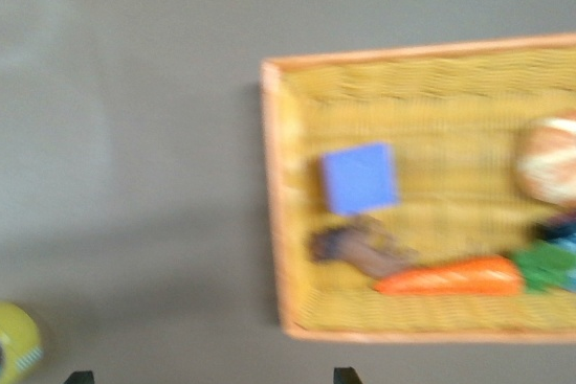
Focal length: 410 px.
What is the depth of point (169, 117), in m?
0.470
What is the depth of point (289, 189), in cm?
41.6
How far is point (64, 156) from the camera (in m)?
0.490
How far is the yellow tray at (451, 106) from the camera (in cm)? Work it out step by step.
Real span ≈ 28.2 cm
Edges: (418, 47), (418, 341)
Span in pixels = 341 - 47 = 294 px
Depth = focal length · real span / span in pixels = 410 · 28.2 / 294 = 39.3 cm
